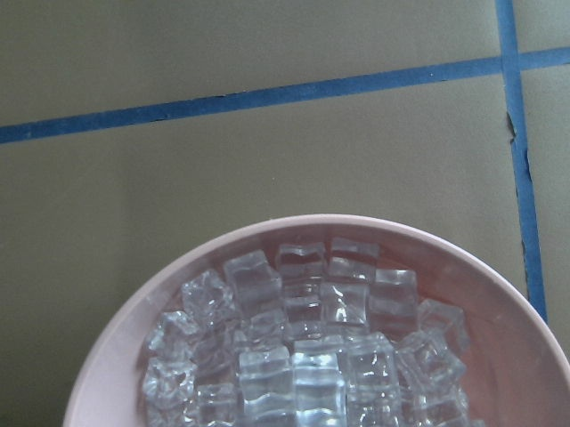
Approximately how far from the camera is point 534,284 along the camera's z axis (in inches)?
9.88

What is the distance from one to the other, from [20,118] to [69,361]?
0.151 meters

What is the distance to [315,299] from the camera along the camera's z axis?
197mm

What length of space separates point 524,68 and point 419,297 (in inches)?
6.10

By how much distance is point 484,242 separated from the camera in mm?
250

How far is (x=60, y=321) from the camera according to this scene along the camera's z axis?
252 millimetres

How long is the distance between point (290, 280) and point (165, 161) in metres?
0.111

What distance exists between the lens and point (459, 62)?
0.245m

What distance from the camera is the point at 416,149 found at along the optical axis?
247 mm

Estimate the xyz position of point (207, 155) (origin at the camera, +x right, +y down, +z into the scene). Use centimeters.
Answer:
(-4.7, -3.4, 24.7)

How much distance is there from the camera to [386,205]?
0.250 metres

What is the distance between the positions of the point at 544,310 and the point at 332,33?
21.2 centimetres

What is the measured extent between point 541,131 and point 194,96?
8.22 inches

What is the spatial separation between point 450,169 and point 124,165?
19.6cm

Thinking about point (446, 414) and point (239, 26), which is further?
point (239, 26)

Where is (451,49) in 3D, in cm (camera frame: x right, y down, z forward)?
(9.8, -9.7, 24.5)

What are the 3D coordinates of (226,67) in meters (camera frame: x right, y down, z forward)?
(-0.035, -0.086, 0.245)

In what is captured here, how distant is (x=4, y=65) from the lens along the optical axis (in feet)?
0.804

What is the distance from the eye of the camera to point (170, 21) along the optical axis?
9.62 inches

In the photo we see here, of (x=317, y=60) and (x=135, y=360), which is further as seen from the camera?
(x=317, y=60)

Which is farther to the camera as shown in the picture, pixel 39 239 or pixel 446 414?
pixel 39 239
